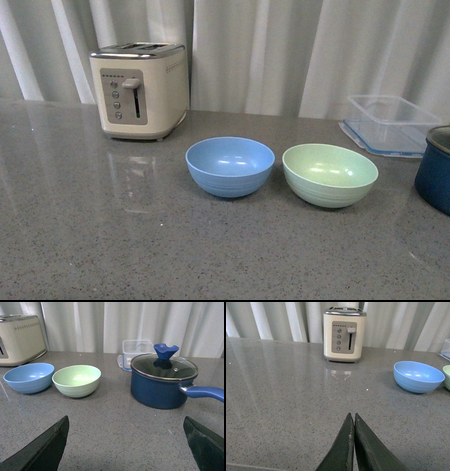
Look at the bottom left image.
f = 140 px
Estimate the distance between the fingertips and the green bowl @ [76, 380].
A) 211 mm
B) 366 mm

B

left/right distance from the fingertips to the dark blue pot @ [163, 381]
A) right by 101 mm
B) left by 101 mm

A

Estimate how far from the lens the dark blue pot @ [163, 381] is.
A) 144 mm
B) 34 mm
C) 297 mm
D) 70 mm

C

